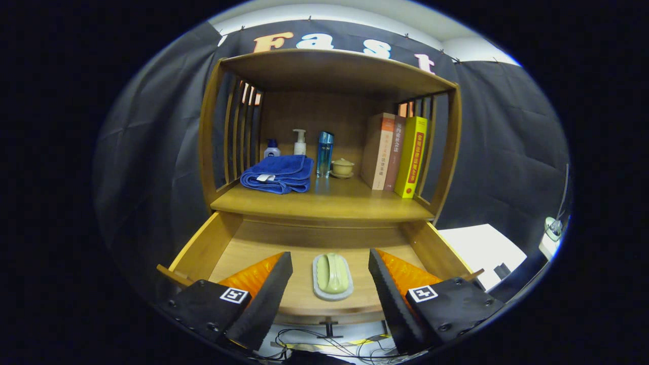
I'd like to know which is nearer the camera: the books at (x=398, y=154) or the scrub brush at (x=332, y=277). -> scrub brush
whats closer to the camera the blue towel at (x=278, y=174) or the point at (x=285, y=154) -> blue towel at (x=278, y=174)
Is the camera more than 0.8 m away from the point at (x=354, y=101)? Return a boolean. -> false
Less than 0.17 m between the lens and the drawer at (x=304, y=248)? Return a boolean. -> false
Need to know the nearer one: the point at (x=225, y=153) or the point at (x=271, y=85). -> point at (x=225, y=153)
